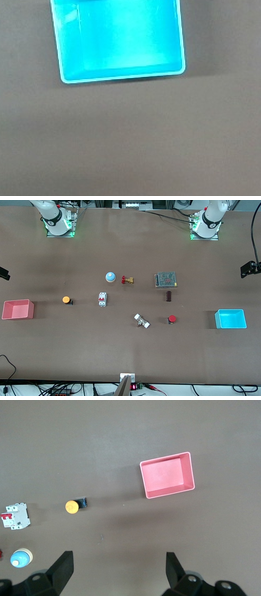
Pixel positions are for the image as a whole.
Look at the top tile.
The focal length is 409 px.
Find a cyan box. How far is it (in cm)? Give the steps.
Pixel: (119, 29)
Edges: (54, 37), (181, 24)
Span in the image = sqrt((181 - 54)**2 + (37 - 24)**2) = 128 px
Actual span ~ 15.7 cm
Distance from the camera = focal length * actual span / span in the image = 409 * 15.7 / 128 = 50.2 cm
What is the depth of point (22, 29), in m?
0.531
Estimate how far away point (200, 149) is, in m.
0.547
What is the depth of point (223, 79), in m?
0.532
